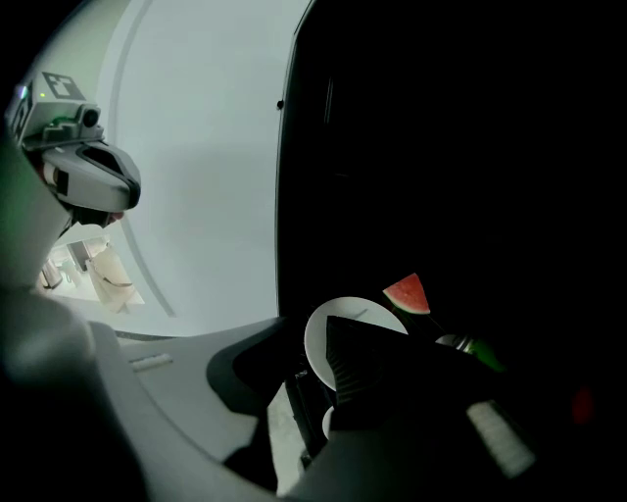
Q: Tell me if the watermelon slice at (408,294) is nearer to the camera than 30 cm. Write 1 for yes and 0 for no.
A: 1
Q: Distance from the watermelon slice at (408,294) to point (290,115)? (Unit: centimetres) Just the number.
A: 30.0
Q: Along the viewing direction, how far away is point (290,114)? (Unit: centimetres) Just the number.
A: 10.7
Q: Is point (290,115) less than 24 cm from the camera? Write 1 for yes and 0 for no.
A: 1
